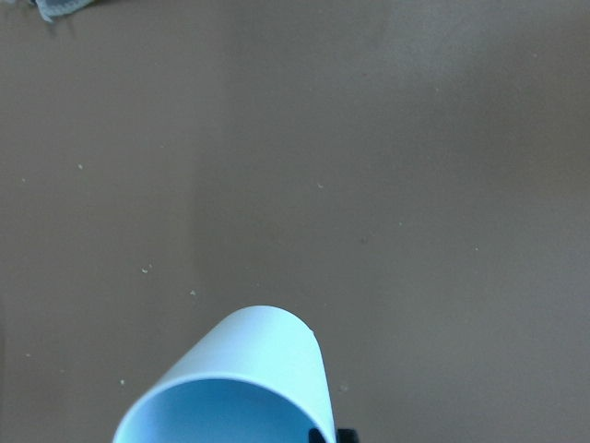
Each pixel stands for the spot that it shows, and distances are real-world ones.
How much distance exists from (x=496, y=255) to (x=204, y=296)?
7.27 inches

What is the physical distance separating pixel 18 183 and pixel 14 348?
11.6 centimetres

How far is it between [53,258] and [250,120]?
16.7 cm

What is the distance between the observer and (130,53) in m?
0.287

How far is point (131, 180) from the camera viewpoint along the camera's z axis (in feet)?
0.942

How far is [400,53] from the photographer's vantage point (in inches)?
10.37

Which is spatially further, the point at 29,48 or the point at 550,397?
the point at 29,48

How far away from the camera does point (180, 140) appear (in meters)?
0.283

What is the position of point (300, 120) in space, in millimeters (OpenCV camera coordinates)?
(2, -64, 272)

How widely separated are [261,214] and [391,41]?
135 millimetres

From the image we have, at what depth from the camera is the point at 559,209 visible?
251 mm

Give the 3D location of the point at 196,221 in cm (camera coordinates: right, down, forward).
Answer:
(-6.5, 0.1, 28.1)

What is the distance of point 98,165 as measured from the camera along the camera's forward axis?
0.290 meters

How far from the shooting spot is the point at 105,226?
290 mm

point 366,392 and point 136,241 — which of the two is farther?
point 136,241

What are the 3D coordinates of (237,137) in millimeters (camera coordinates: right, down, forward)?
(-38, -53, 277)

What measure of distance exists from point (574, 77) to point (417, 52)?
92 mm

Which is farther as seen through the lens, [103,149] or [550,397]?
[103,149]

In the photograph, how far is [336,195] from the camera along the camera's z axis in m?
0.269

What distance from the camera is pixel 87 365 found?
29.2cm

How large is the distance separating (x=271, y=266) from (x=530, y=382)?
0.560 ft
